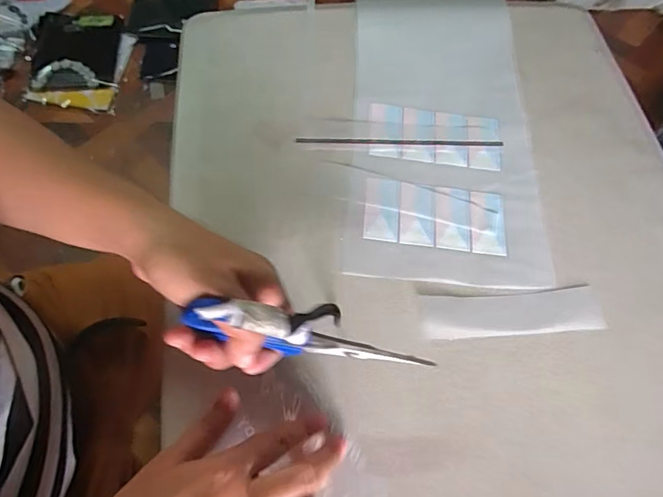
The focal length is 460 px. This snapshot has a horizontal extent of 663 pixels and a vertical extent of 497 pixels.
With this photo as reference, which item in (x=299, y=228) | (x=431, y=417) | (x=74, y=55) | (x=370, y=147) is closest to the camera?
(x=431, y=417)

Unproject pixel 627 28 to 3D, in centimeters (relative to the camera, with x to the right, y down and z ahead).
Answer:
(93.5, -69.6, 150.1)

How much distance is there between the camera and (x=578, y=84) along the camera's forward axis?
1.590 ft

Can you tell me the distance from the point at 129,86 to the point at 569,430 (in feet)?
4.081

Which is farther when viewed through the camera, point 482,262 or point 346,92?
point 346,92

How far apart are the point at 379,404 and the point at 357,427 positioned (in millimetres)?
23

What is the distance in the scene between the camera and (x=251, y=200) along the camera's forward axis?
0.410m

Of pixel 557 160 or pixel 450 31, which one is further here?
pixel 450 31

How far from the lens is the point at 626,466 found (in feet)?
1.109

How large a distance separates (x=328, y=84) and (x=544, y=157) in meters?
0.221

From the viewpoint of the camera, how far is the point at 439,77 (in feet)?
1.583

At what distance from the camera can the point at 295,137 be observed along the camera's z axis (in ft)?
1.441

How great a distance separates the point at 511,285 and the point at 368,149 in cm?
17.7

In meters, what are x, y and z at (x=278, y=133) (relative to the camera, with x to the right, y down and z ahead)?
(-0.051, -0.110, 0.440)

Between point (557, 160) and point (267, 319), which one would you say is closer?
point (267, 319)

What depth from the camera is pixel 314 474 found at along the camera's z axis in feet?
0.934

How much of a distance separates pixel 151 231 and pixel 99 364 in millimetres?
216

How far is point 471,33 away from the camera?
499 millimetres

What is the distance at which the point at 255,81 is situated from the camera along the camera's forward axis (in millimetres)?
462

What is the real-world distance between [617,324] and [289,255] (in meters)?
0.275

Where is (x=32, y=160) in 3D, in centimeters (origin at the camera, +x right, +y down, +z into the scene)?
(-19.4, -5.7, 29.4)

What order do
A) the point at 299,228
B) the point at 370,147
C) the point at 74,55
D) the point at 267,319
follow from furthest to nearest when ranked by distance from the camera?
1. the point at 74,55
2. the point at 370,147
3. the point at 299,228
4. the point at 267,319

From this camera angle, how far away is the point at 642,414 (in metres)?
0.353
